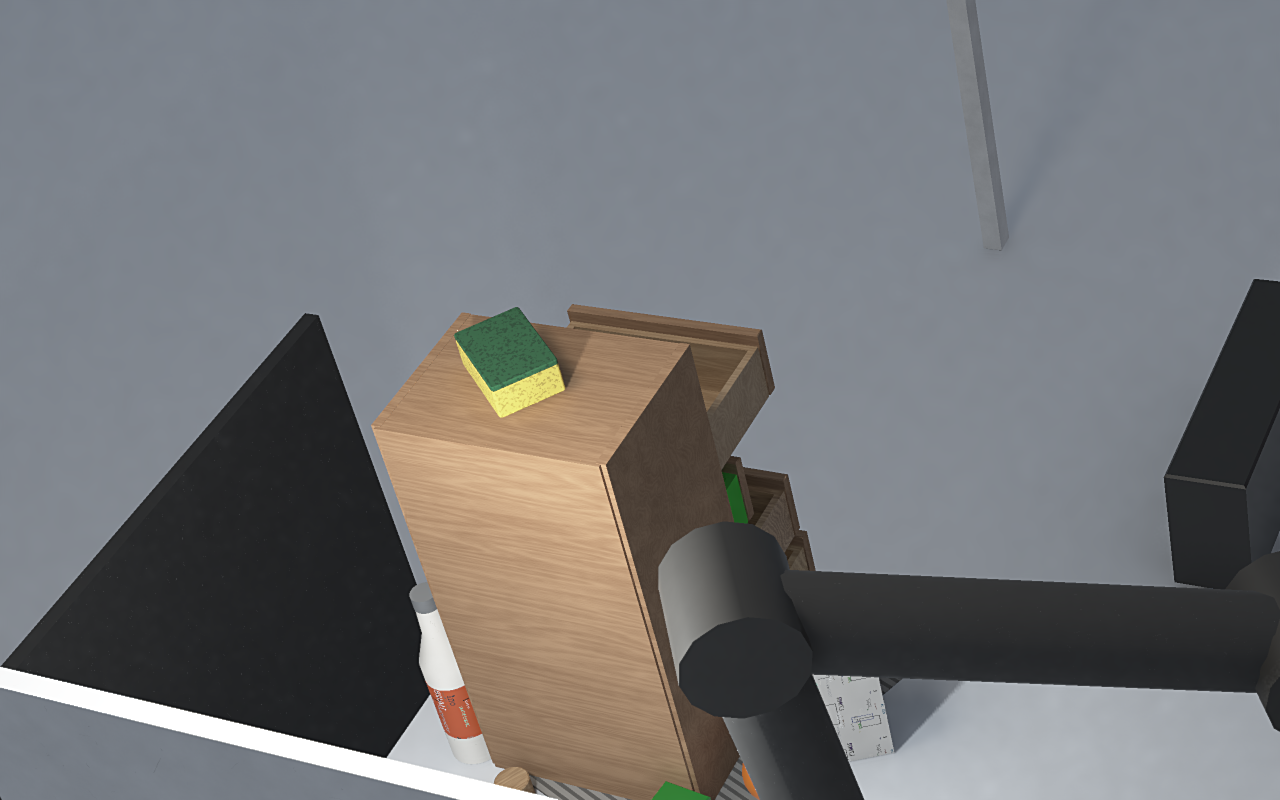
**Question:** Is the sponge seen at (509, 362) more than 0.2 ft in width? (Y/N)
**Answer:** Y.

**Question:** Compute the depth of the bottle in camera coordinates. Report lengths in feet.
**Answer:** 8.4 ft.

